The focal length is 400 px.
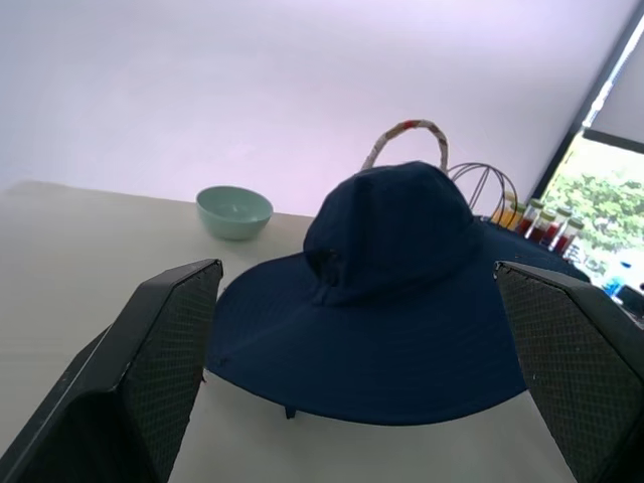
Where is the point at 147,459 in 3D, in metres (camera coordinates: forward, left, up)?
(0.063, 0.028, -0.035)

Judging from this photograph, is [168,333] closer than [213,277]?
Yes

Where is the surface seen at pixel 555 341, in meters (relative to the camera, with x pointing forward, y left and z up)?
(0.078, -0.047, -0.020)

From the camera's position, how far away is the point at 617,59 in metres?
0.917

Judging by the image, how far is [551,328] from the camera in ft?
0.262

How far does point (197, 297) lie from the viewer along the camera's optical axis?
0.284ft

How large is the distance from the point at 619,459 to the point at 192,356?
0.253ft

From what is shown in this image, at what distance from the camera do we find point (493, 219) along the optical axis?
88.1 centimetres

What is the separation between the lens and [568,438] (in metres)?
0.073

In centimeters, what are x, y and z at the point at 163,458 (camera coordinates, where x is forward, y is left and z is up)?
(6.7, 2.7, -3.7)

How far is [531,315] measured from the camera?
8.7 cm

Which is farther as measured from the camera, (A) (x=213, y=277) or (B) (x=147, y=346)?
(A) (x=213, y=277)

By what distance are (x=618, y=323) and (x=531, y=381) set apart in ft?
0.083

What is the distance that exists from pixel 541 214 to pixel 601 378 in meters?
0.881

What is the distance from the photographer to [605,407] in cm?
6.5

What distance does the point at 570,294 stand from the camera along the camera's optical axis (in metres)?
0.076

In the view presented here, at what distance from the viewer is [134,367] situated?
0.061 meters

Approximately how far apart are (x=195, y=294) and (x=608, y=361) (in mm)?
78

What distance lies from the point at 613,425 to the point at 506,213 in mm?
870
